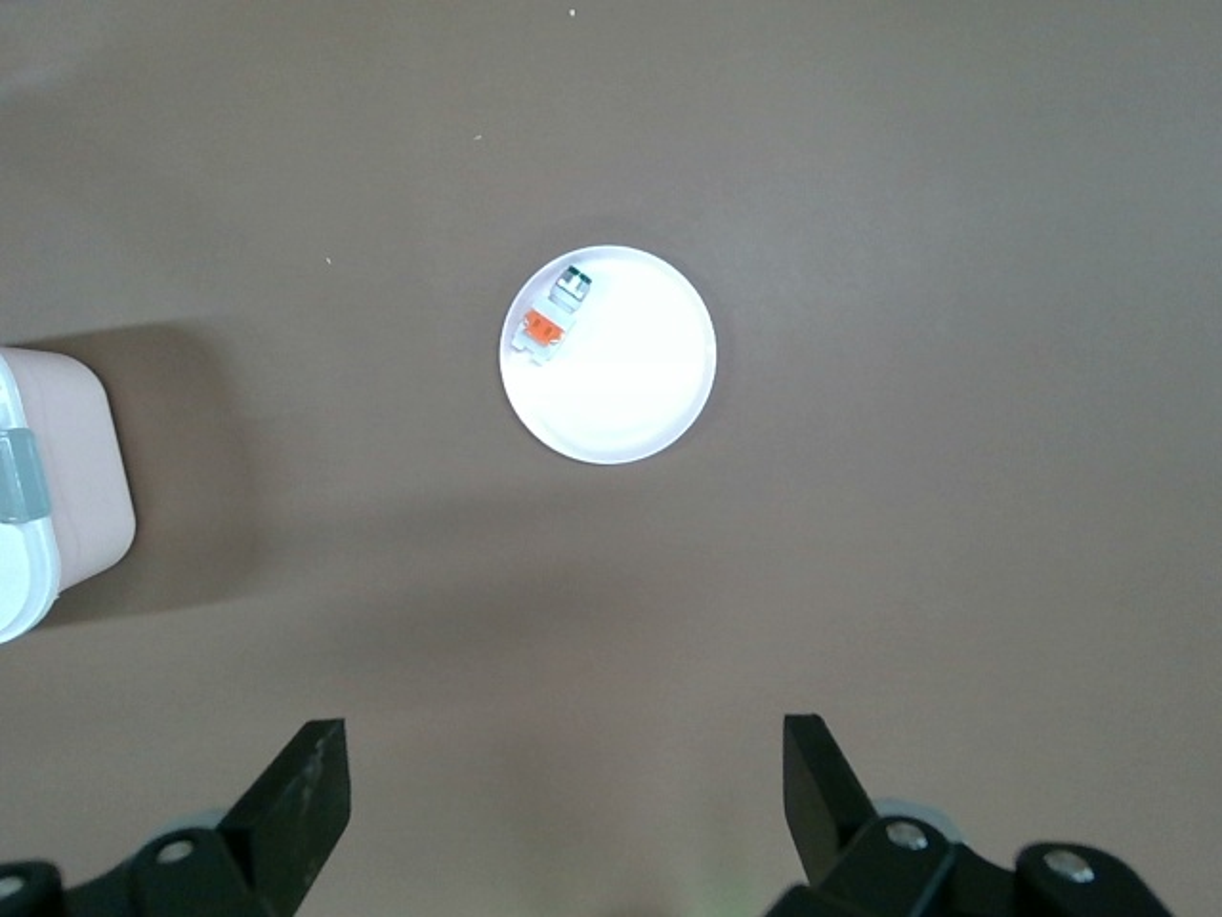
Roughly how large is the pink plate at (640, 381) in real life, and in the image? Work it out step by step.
Physical span ≈ 18.7 cm
Opposite edges: (531, 432), (685, 278)
Span in the image = √((685 − 531)² + (432 − 278)²) = 218 px
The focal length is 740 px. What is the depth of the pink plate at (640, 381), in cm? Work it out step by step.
Depth = focal length × physical span ÷ span in the image = 740 × 18.7 ÷ 218 = 63.5 cm
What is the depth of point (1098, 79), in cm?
61.3
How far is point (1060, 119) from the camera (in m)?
0.618
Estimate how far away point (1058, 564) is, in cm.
66.3
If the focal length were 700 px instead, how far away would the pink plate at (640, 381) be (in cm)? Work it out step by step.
Depth = focal length × physical span ÷ span in the image = 700 × 18.7 ÷ 218 = 60.0 cm
